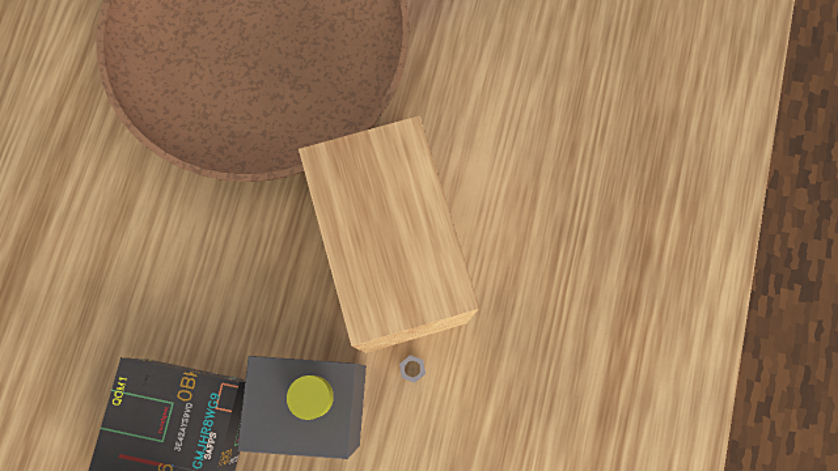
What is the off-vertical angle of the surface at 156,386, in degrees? 90°
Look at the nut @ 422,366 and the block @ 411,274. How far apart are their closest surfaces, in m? 0.010 metres
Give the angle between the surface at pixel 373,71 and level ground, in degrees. 26°
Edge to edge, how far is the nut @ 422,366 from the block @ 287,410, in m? 0.022 metres
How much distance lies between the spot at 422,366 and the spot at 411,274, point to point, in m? 0.105 metres
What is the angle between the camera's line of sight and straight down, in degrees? 12°
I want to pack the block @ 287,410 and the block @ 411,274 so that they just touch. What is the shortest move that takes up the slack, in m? 0.008 metres
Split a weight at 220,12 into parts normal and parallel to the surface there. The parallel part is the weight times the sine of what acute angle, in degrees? 0°
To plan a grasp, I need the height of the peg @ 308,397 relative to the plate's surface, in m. 0.017 metres
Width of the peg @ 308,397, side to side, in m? 0.023 metres
